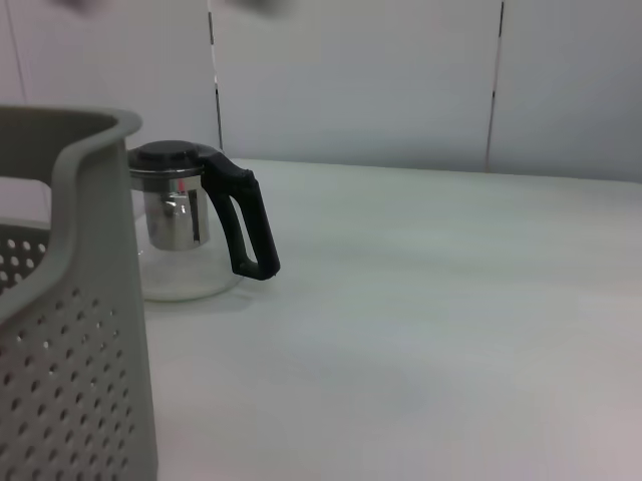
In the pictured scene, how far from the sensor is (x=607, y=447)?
0.35m

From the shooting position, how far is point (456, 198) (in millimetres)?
732

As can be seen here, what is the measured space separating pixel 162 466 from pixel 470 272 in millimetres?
325

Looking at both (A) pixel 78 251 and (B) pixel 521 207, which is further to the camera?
(B) pixel 521 207

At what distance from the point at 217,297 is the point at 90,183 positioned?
300mm

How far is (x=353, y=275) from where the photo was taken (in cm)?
55.0

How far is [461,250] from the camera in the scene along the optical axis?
597mm

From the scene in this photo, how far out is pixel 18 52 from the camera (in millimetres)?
514

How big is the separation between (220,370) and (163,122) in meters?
0.42

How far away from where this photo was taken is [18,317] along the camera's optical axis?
0.20 metres

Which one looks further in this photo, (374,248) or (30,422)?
(374,248)

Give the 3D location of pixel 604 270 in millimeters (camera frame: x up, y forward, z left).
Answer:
(-23, 552, -259)

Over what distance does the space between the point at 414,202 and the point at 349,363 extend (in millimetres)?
340

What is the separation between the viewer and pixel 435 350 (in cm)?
43.8

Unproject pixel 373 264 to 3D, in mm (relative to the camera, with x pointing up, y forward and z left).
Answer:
(-18, 571, -55)

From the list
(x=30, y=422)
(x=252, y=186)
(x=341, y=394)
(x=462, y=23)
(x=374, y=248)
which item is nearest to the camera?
(x=30, y=422)

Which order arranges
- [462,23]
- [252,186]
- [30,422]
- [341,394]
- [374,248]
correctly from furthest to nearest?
[462,23] > [374,248] > [252,186] > [341,394] > [30,422]

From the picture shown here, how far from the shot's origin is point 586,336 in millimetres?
453

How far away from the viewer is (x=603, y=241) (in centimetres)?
61.1

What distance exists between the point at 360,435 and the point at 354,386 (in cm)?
4.6

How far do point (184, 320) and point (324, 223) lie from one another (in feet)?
0.76

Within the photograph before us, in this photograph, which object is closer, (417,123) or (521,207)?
(521,207)

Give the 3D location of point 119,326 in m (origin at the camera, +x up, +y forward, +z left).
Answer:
(-0.035, 0.261, 0.083)
